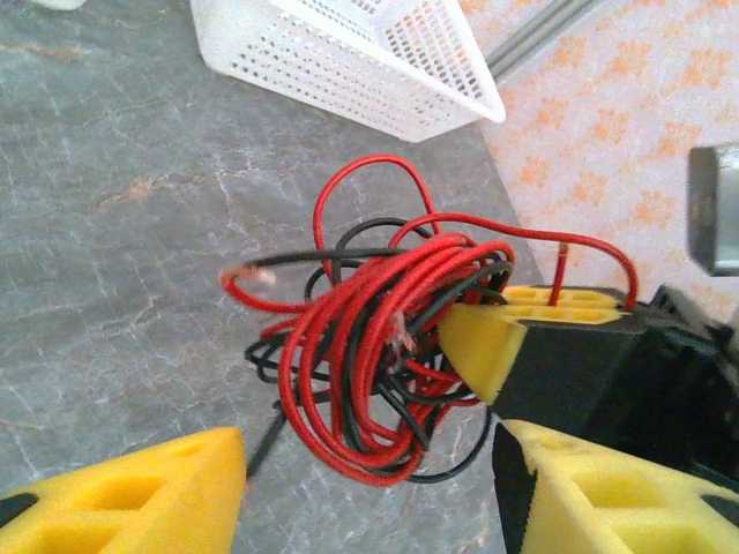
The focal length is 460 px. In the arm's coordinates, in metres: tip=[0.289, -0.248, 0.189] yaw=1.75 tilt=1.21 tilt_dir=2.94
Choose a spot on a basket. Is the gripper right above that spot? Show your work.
Basket: pixel (396, 66)
Spot straight below the gripper: (98, 519)
Gap right in the image ~ 0.088 m
Gap up in the image ~ 0.319 m
Image right, in the arm's axes = (cos(yaw), sin(yaw)) = (cos(1.75), sin(1.75)) = (-0.178, 0.984)
Image up, in the arm's axes = (-sin(yaw), cos(yaw)) = (-0.984, -0.178)
Move = gap right * image right + gap up * image up = 0.088 * (-0.178, 0.984) + 0.319 * (-0.984, -0.178) = (-0.330, 0.030) m
New position = tip + move = (0.289, -0.248) + (-0.330, 0.030) = (-0.041, -0.218) m
Distance to move = sqrt((-0.330)**2 + 0.030**2) = 0.331 m
Lined up (within 0.02 m)? 0.331 >= 0.02, so no
